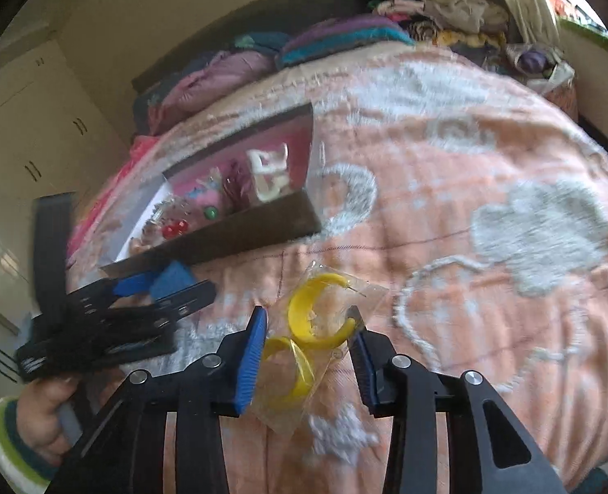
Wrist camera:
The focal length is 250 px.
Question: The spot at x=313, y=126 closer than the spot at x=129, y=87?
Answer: Yes.

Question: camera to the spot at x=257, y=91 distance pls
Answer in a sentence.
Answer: From where the picture was taken, the spot at x=257, y=91 is about 79 cm away.

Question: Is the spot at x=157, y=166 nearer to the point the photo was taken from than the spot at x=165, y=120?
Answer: Yes.

